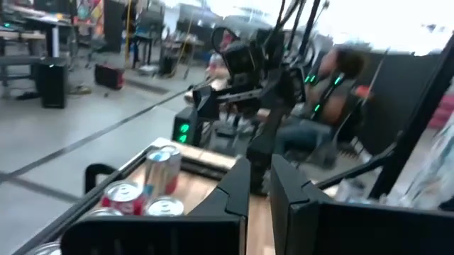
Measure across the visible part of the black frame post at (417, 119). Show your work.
True size ~ 4.3 cm
Opposite edges: (411, 116), (427, 124)
Size in pixels = sqrt((427 - 411)**2 + (124 - 116)**2) = 18 px
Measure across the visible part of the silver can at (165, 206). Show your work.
True size ~ 5.7 cm
Opposite edges: (145, 206), (183, 206)
Size in pixels = 183 - 145 = 38 px
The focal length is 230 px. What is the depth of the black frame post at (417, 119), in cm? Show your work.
Depth = focal length * true size / size in pixels = 230 * 4.3 / 18 = 54.9 cm
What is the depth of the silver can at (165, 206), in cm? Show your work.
Depth = focal length * true size / size in pixels = 230 * 5.7 / 38 = 34.5 cm
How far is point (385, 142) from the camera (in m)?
3.233
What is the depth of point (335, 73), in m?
1.934
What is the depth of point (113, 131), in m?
2.853
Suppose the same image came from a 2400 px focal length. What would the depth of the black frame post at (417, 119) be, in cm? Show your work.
Depth = focal length * true size / size in pixels = 2400 * 4.3 / 18 = 573.3 cm
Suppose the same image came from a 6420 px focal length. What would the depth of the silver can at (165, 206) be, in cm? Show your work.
Depth = focal length * true size / size in pixels = 6420 * 5.7 / 38 = 963.0 cm
